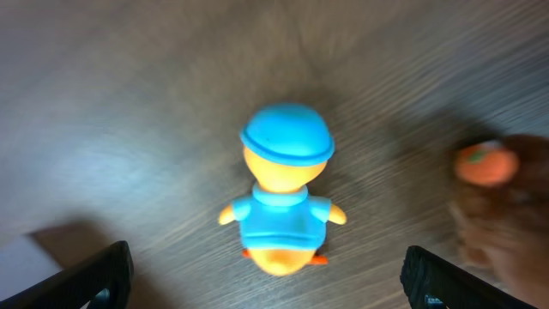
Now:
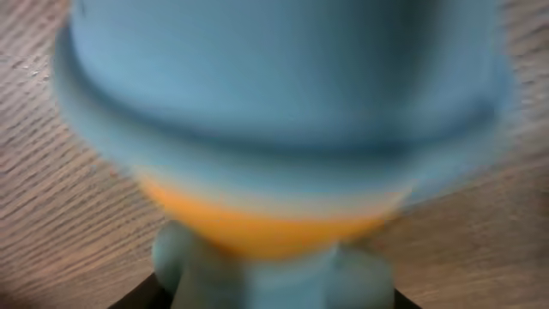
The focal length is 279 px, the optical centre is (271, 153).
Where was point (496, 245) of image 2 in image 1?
[384, 214]
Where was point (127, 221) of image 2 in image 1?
[203, 207]
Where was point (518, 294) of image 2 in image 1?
[407, 248]
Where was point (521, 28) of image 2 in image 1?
[357, 117]
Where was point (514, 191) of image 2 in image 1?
[380, 183]
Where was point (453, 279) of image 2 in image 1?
[370, 238]
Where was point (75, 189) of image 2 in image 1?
[183, 189]
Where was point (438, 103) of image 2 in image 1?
[335, 143]
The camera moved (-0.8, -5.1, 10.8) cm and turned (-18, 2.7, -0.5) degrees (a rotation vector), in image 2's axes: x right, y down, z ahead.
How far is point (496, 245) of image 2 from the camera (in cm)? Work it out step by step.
Same point in image 1: (384, 214)
Lens distortion: small
With the camera's turn undone = (384, 214) rotated by (18, -2.7, 0.5) degrees = (367, 126)
Disparity in x = 367 − 496 = -129 px
Pixels from centre = 367 − 271 = 96 px
Depth = (focal length × move right − pixels from centre × move ahead) ÷ disparity = (279 × (-0.8) − 96 × 10.8) ÷ (-129) = (-223.2 − 1036.8) ÷ (-129) = -1260 ÷ (-129) = 9.8 cm
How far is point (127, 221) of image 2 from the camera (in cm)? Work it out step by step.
Same point in image 1: (203, 207)
Lens distortion: small
With the camera's turn undone = (203, 207) rotated by (18, -2.7, 0.5) degrees = (190, 118)
Disparity in y = 118 − 221 = -103 px
Pixels from centre = 118 − 153 = -35 px
Depth = (focal length × move down − pixels from centre × move ahead) ÷ disparity = (279 × (-5.1) − (-35) × 10.8) ÷ (-103) = (-1422.9 − (-378)) ÷ (-103) = -1044.9 ÷ (-103) = 10.1 cm
